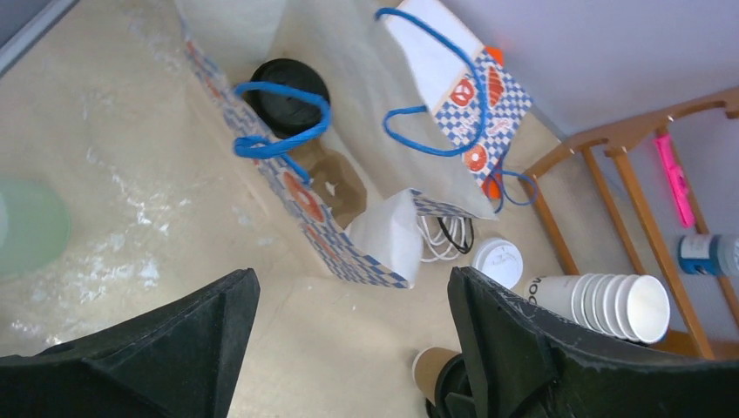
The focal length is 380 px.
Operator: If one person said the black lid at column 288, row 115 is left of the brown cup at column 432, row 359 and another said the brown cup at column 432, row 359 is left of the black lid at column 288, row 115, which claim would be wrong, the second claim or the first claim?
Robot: the second claim
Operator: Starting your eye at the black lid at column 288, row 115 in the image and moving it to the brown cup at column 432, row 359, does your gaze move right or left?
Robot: right
